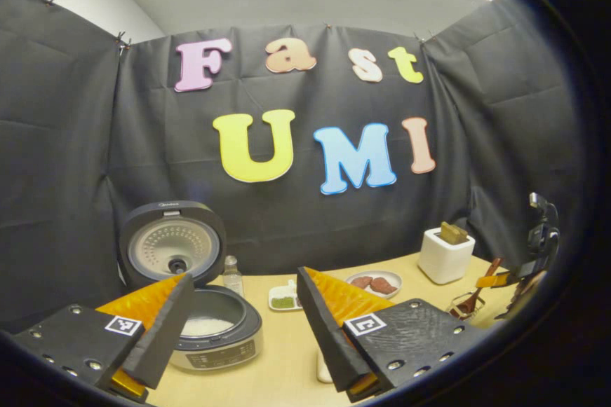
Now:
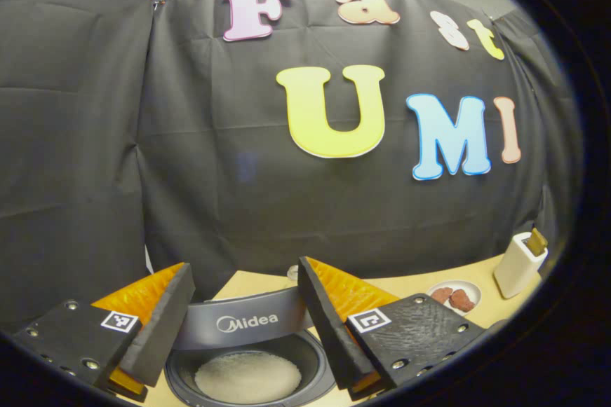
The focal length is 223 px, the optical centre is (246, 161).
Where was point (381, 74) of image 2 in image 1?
[292, 116]
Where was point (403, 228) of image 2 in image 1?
[317, 230]
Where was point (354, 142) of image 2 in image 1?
[270, 170]
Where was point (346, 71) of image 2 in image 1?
[265, 116]
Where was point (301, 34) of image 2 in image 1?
[234, 85]
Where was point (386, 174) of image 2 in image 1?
[301, 191]
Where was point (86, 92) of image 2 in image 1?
[69, 130]
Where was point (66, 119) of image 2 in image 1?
[54, 151]
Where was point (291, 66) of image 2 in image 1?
[224, 113]
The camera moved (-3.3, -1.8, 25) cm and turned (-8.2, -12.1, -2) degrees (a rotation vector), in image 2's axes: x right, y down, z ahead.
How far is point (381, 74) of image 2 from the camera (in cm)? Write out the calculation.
In image 1: (292, 116)
Lens distortion: too large to triangulate
Depth ≈ 57.2 cm
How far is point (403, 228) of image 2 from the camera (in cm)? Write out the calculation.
In image 1: (317, 230)
Lens distortion: too large to triangulate
Depth ≈ 53.1 cm
